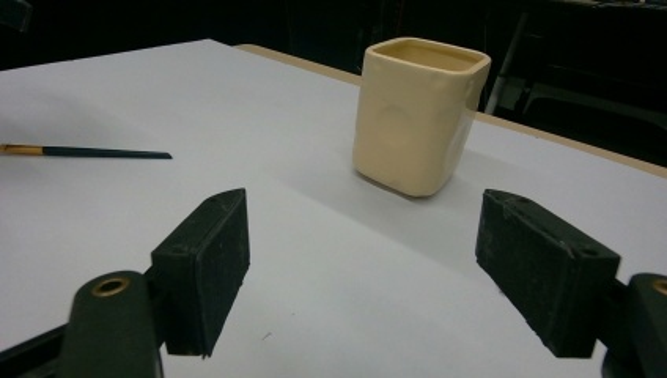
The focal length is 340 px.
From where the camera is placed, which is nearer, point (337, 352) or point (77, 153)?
point (337, 352)

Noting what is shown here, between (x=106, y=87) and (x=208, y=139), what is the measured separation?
7.85 inches

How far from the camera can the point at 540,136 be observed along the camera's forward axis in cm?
48.0

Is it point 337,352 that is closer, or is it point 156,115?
point 337,352

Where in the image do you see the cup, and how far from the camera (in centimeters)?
(417,114), 24.8 centimeters

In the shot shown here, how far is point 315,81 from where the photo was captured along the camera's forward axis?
522mm

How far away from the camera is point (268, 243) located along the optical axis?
0.240 m

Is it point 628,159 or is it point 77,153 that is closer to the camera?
point 77,153

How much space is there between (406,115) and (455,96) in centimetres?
3.6

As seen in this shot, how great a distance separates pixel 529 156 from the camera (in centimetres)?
37.6

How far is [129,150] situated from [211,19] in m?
1.406

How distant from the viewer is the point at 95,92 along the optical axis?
1.391 ft

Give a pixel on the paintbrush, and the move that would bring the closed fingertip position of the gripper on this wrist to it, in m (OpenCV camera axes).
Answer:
[95, 151], offset (-0.224, -0.040, 0.196)

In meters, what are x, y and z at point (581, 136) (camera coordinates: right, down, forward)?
(0.713, -0.150, 0.974)

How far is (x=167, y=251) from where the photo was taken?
0.213ft

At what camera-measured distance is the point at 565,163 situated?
14.61 inches

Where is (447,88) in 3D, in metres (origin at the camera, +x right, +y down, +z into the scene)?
(0.078, -0.067, 0.231)

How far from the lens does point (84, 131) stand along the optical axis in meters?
0.343

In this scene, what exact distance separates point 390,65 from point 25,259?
0.882ft
